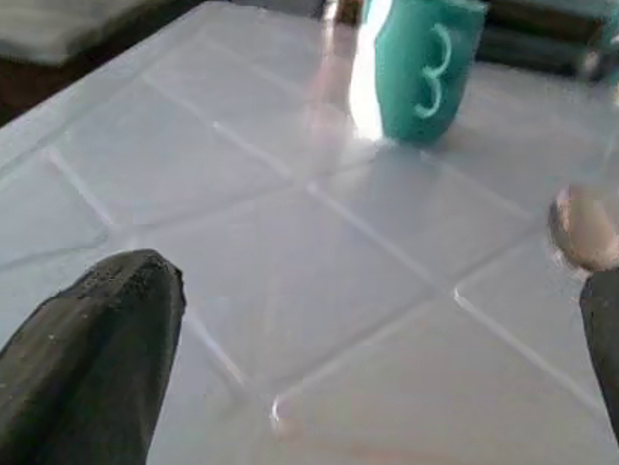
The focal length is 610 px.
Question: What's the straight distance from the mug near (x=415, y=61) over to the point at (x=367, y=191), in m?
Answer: 0.095 metres.

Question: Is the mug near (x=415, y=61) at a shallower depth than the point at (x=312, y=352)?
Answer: No.

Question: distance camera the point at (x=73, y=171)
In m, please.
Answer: 0.269 metres.

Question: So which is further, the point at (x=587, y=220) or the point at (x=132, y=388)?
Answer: The point at (x=587, y=220).

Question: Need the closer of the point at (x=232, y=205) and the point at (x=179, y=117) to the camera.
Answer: The point at (x=232, y=205).

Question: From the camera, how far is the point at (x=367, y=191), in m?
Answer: 0.310 metres.

